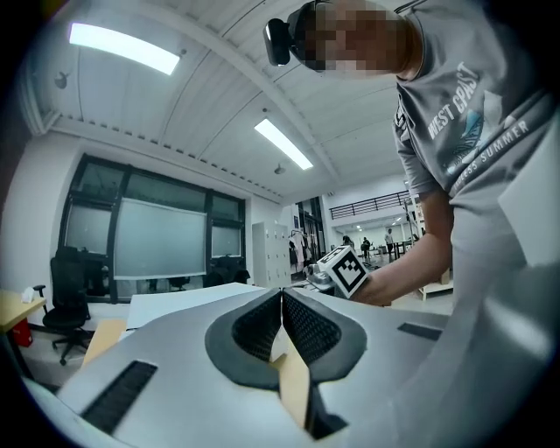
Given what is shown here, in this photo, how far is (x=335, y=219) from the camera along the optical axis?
4679 millimetres

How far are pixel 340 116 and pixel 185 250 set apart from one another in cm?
351.9

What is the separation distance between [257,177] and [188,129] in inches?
72.02

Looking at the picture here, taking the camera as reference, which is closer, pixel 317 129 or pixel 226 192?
pixel 317 129

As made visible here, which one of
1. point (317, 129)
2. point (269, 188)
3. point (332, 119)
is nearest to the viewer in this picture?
point (332, 119)

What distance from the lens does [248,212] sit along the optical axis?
331.6 centimetres

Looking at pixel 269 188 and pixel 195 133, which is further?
pixel 269 188

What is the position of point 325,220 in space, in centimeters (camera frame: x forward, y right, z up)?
(453.5, 156.9, 11.6)

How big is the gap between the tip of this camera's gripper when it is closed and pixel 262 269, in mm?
2861

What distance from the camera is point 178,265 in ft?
6.700

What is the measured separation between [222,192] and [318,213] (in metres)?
3.351

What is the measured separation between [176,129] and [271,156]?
171.5 cm

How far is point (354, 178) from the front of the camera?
9.921 feet

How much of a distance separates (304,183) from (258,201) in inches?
53.48

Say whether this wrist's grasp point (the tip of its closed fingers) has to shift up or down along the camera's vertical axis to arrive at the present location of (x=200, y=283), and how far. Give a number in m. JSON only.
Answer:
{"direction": "down", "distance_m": 1.173}

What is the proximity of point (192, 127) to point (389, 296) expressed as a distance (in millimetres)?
2552

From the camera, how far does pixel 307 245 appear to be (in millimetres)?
4512

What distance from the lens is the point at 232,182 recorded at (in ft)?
9.411

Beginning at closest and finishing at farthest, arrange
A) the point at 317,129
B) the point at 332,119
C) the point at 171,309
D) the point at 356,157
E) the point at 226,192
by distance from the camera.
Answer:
the point at 171,309
the point at 332,119
the point at 317,129
the point at 356,157
the point at 226,192

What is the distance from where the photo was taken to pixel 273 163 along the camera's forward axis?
2622mm

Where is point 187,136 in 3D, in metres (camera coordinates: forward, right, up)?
(1.617, -1.494, 1.393)

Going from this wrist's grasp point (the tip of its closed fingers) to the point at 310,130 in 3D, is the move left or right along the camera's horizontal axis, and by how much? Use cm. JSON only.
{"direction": "right", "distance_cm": 43.5}

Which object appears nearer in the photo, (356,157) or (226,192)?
(356,157)

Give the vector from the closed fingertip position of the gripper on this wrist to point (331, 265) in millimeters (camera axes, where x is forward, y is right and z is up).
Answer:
(95, 74, -16)

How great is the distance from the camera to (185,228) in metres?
2.295

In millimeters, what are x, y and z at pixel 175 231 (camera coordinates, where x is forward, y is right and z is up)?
(2117, -2014, -154)

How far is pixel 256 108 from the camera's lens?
1.405 metres
